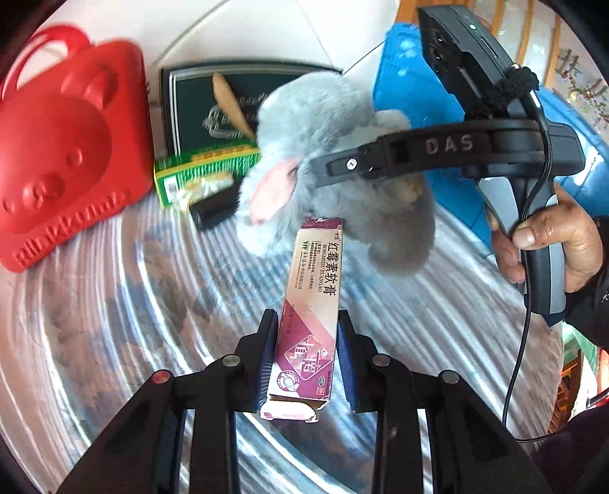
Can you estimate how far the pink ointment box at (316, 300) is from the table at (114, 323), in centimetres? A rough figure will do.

19 centimetres

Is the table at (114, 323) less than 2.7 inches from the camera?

nope

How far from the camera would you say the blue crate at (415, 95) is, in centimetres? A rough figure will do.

28 centimetres

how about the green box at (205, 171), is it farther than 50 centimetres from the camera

nope

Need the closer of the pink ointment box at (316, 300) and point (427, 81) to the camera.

the pink ointment box at (316, 300)

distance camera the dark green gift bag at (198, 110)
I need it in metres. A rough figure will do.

0.24 metres

